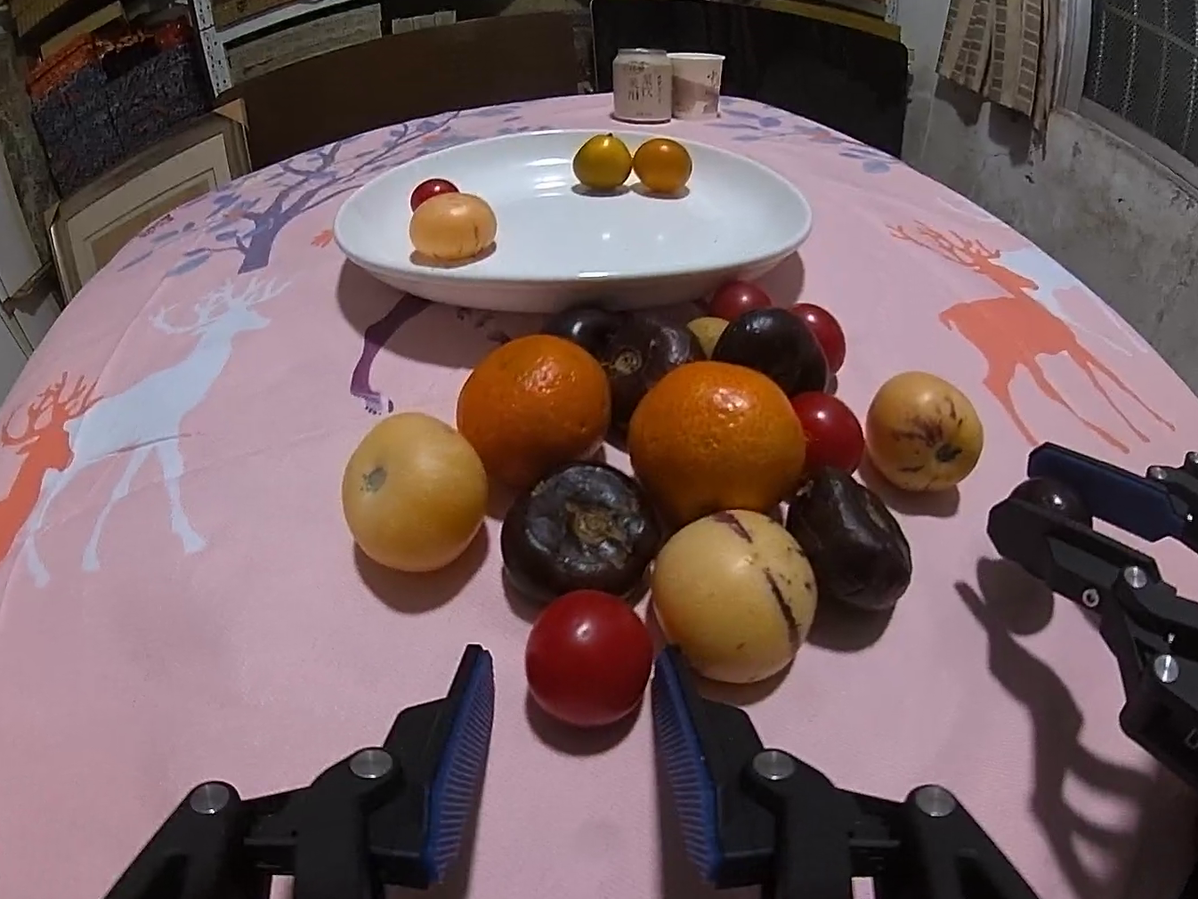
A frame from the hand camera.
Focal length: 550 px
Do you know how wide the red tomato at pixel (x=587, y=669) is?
I'd put it at 26 millimetres.
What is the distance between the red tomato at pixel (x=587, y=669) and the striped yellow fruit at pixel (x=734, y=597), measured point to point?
About 34 millimetres apart.
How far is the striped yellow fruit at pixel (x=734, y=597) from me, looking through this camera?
About 109 millimetres.
